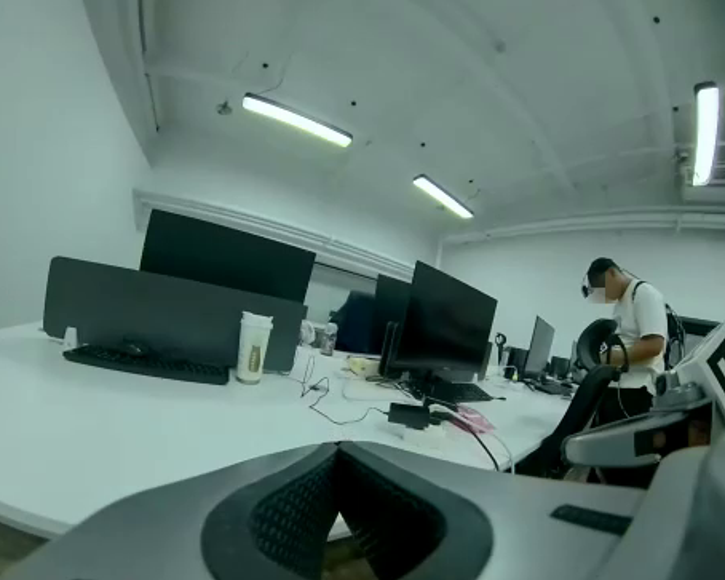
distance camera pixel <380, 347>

110.9cm.

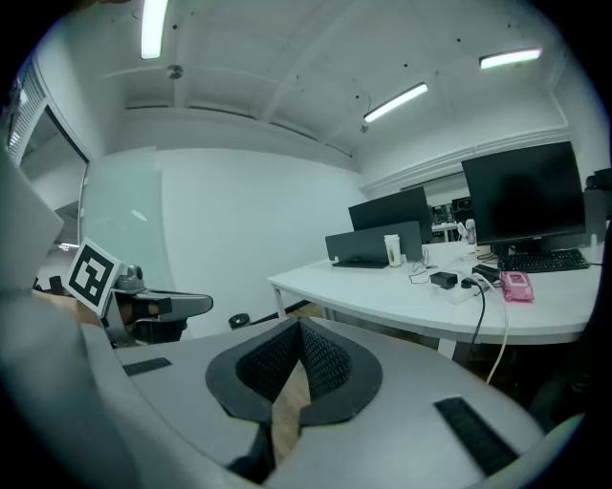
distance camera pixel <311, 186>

243.0cm.

